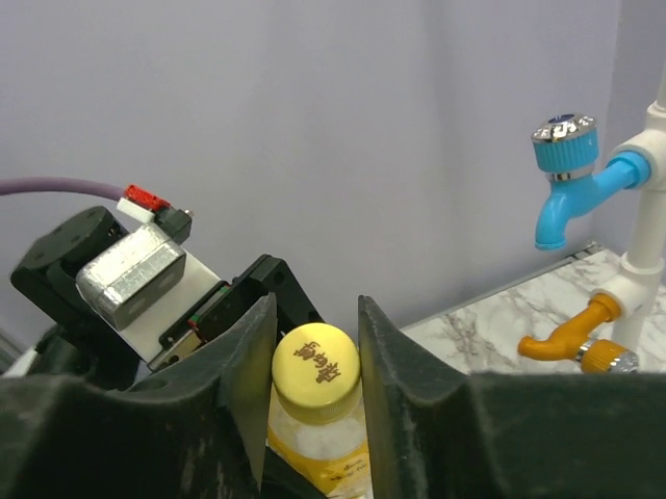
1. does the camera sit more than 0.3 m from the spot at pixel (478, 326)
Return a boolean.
True
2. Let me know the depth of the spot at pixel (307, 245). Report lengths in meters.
0.665
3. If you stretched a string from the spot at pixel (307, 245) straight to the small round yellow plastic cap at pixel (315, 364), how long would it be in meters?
0.541
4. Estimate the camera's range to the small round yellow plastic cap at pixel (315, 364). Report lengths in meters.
0.127
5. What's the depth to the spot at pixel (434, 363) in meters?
0.085
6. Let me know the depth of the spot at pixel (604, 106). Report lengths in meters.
0.685
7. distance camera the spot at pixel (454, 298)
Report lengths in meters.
0.837
